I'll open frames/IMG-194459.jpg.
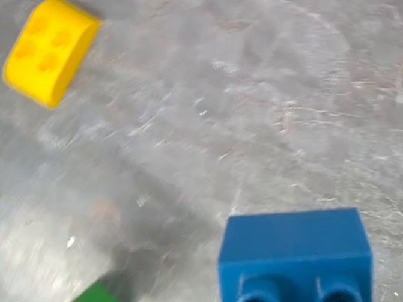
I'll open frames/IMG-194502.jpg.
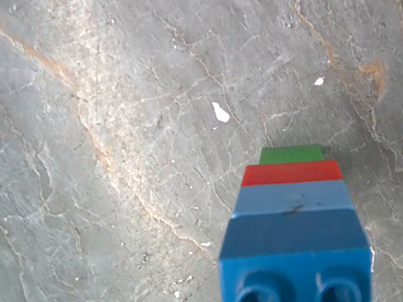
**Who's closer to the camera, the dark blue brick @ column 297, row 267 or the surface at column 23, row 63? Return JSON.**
{"answer": "dark blue brick @ column 297, row 267"}

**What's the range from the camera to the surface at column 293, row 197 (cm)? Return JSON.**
{"answer_cm": 10.8}

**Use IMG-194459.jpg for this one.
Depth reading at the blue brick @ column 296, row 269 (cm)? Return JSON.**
{"answer_cm": 8.1}

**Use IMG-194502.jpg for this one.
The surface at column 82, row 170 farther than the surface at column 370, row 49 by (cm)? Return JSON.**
{"answer_cm": 4.9}

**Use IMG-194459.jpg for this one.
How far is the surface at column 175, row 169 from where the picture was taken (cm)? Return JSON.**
{"answer_cm": 29.7}

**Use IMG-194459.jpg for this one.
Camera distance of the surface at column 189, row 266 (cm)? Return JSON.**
{"answer_cm": 29.7}

